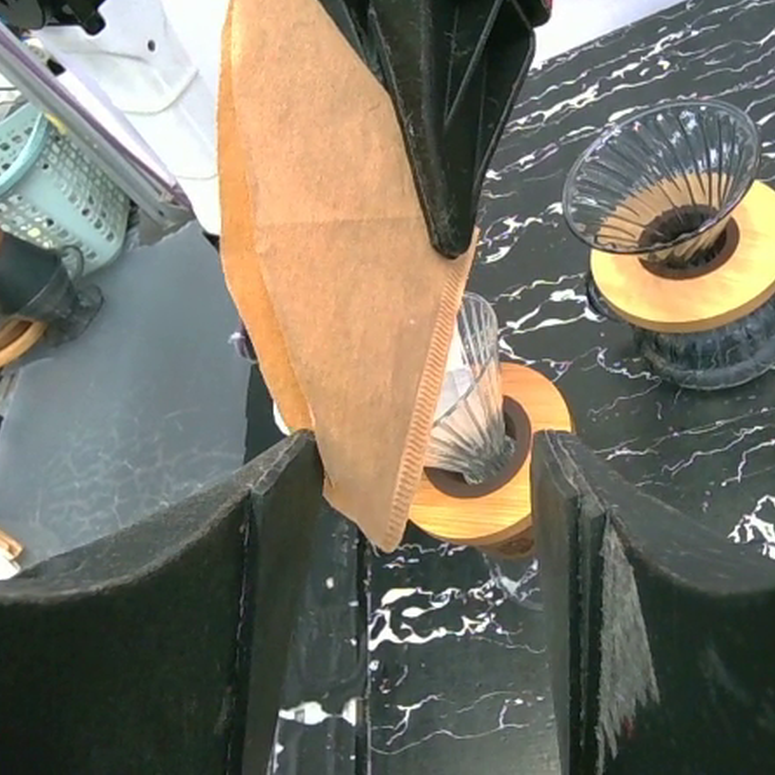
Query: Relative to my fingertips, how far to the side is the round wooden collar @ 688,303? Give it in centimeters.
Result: Right: 14.1 cm.
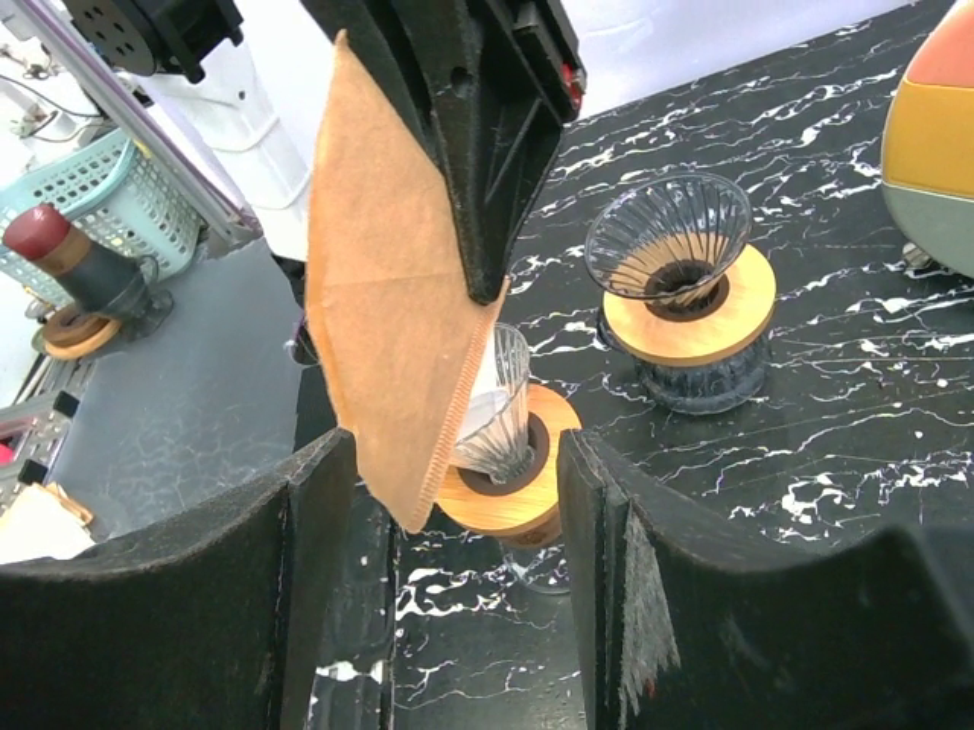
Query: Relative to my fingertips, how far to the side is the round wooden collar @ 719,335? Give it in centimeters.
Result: Right: 16.7 cm.
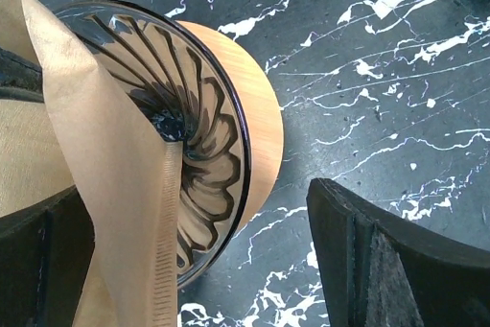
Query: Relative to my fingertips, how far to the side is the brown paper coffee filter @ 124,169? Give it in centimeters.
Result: Left: 2.4 cm.
